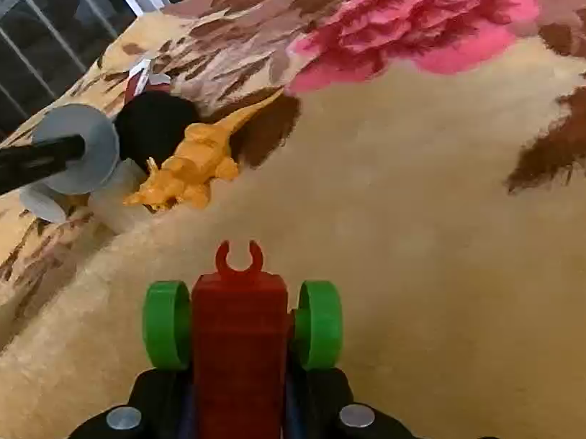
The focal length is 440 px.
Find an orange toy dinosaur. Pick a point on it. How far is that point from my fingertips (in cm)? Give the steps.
Where the fingertips would meet: at (246, 348), depth ~ 12.9 cm
Orange toy dinosaur: at (204, 158), depth ~ 28.2 cm
Ahead = object depth - fingertip depth = 28.2 - 12.9 = 15.3 cm
Right of the fingertips ~ -2.6 cm
Down from the fingertips ~ -8.0 cm
Total distance = sqrt(ahead**2 + right**2 + down**2) = sqrt(15.3**2 + (-2.6)**2 + (-8.0)**2) = 17.5 cm
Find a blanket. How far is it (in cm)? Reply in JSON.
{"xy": [540, 155], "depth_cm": 13.6}
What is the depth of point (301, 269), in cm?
17.2
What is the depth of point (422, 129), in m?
0.208
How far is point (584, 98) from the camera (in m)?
0.140
